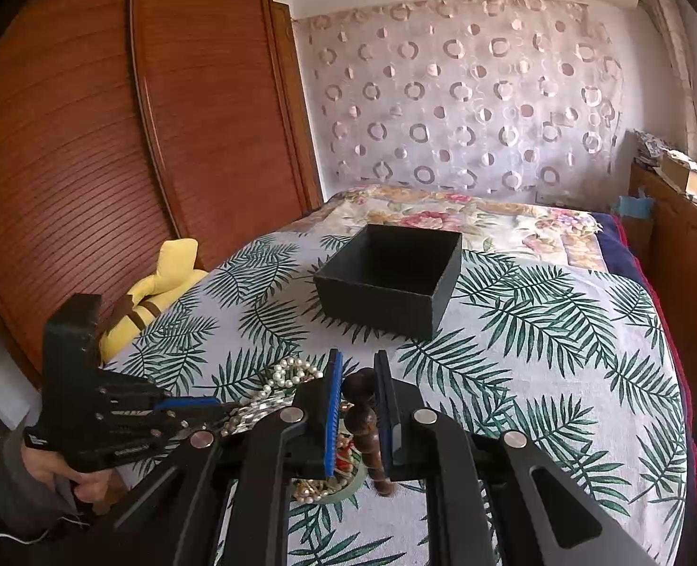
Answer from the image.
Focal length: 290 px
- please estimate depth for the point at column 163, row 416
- Close to 0.173 meters.
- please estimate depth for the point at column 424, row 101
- Close to 1.716 meters.
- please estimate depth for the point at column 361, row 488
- Close to 0.169 meters.
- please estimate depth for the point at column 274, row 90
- Close to 1.135 meters.
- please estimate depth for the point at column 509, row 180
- Close to 1.754 meters.
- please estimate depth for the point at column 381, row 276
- Close to 0.381 meters.
